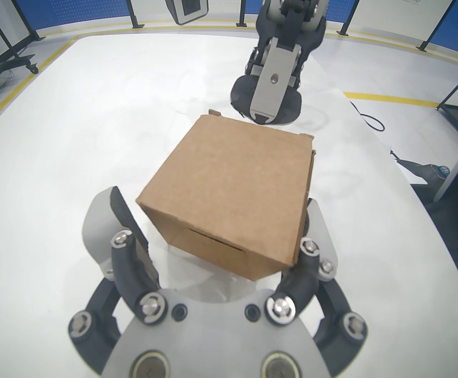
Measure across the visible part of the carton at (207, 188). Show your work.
Real size ≈ 8.5 cm
Opposite edges: (154, 175), (305, 214)
Size in pixels = √((305 - 154)² + (214 - 175)²) = 156 px
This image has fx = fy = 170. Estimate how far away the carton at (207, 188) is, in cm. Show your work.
Distance = focal length · real size / size in pixels = 170 · 8.5 / 156 = 9.3 cm
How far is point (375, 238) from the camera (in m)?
0.167
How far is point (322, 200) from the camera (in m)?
0.188
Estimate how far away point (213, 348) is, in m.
0.051
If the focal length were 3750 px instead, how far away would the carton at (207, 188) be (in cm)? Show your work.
Distance = focal length · real size / size in pixels = 3750 · 8.5 / 156 = 204.3 cm
